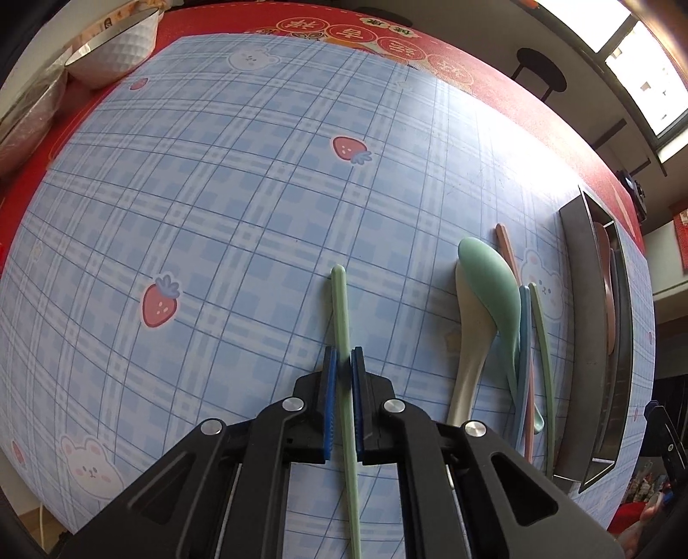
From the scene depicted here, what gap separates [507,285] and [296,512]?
173 millimetres

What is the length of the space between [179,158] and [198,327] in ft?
0.396

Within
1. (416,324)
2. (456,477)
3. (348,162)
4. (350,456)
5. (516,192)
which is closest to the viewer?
(456,477)

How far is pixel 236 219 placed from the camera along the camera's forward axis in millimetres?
142

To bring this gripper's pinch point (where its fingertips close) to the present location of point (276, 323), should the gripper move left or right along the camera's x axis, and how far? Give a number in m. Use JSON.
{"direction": "left", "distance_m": 0.033}

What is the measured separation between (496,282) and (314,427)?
118 millimetres

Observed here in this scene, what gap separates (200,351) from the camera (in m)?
0.120

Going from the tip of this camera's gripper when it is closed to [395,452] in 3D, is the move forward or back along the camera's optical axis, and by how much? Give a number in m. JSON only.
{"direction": "back", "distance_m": 0.065}

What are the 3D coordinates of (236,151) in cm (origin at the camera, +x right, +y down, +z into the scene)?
(-7.2, -9.2, 15.4)

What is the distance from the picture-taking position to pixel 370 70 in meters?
0.207

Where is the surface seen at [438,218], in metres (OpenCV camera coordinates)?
(0.065, -0.045, 0.166)

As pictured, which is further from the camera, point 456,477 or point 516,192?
point 516,192

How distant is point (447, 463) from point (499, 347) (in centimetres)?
11.3

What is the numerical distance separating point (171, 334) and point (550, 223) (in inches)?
12.48

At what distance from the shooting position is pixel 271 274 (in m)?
0.137

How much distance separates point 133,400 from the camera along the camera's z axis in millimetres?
104

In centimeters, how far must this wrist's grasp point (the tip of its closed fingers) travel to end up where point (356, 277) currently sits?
4.3

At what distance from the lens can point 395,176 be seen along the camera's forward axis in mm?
169

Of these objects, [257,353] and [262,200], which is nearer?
[257,353]

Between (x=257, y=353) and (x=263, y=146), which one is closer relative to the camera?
(x=257, y=353)

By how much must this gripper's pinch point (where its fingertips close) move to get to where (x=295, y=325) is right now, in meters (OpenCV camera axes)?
(-0.023, -0.015, 0.002)

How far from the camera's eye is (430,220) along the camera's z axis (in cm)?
16.4

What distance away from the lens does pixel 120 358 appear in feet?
0.356

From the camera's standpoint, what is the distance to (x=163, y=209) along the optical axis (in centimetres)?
13.5

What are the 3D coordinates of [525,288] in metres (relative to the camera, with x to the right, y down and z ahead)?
(0.120, 0.002, 0.143)

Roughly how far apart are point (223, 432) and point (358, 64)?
317 mm

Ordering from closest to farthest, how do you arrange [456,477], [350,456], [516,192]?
[456,477] < [350,456] < [516,192]
